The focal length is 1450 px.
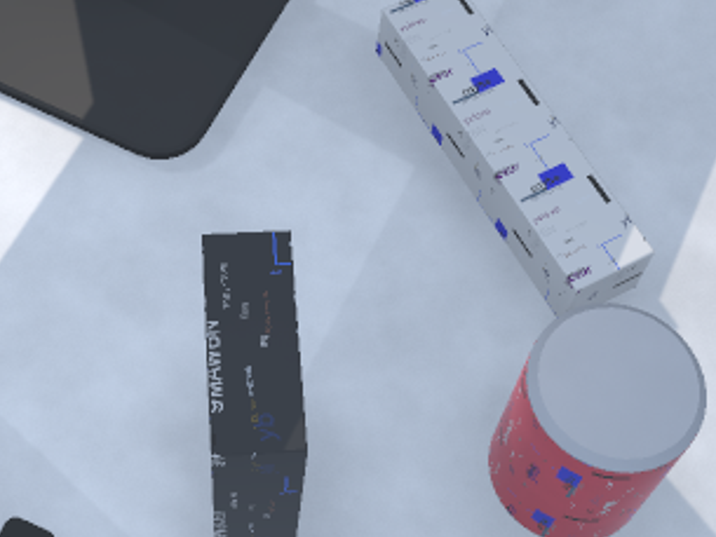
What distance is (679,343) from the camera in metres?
0.61

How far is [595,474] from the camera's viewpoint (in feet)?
1.94

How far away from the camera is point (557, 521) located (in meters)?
0.65

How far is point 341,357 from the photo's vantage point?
2.336 ft

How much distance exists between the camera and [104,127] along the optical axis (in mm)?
748

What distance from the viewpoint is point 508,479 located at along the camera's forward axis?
65.7cm

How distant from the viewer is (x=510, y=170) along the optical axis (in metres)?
0.72

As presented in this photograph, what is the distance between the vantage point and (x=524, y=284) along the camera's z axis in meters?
0.74
